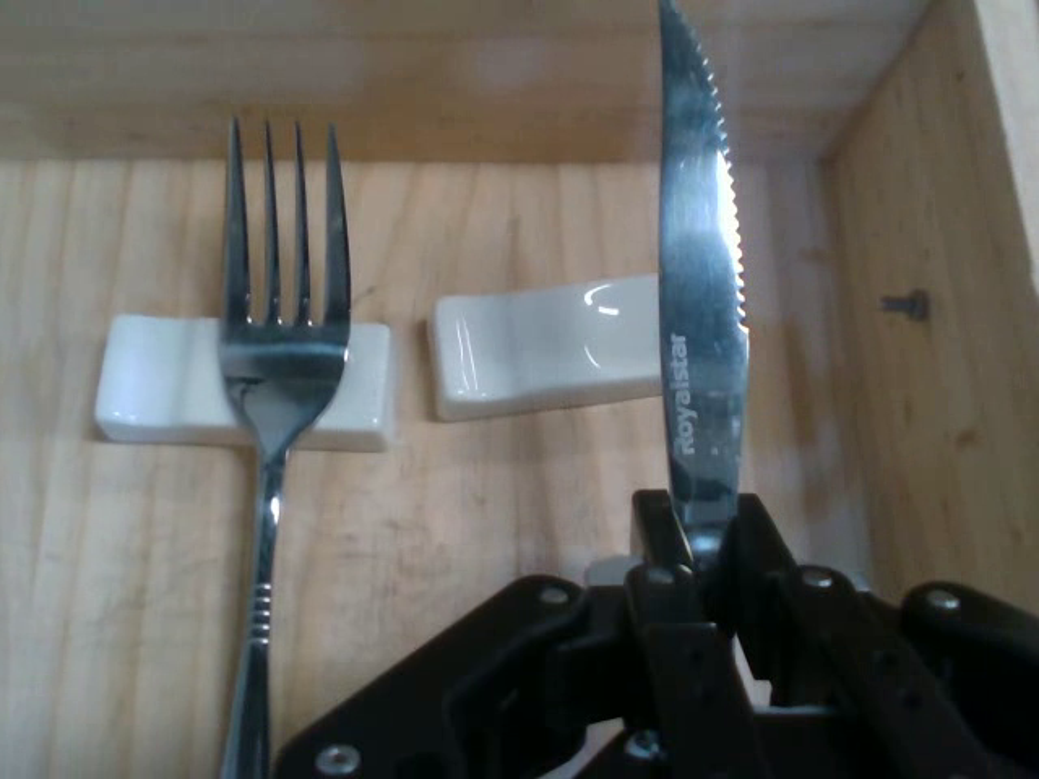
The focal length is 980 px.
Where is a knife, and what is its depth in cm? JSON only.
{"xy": [702, 271], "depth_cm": 17.1}
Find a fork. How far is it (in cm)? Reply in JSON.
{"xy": [280, 364], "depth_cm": 25.3}
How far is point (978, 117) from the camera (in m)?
0.221
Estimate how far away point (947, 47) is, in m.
0.234
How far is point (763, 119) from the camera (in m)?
0.286
